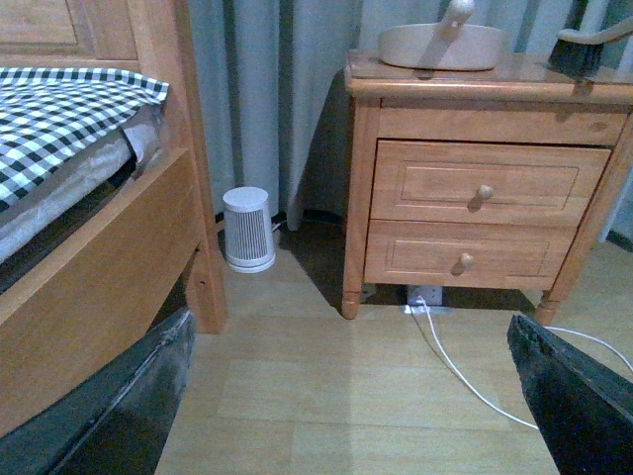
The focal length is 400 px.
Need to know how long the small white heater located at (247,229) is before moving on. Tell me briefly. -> 22.6 centimeters or so.
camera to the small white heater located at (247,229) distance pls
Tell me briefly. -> 97.6 centimeters.
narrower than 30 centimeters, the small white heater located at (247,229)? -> yes
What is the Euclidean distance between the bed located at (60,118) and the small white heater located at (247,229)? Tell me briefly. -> It comes to 60.6 centimeters.
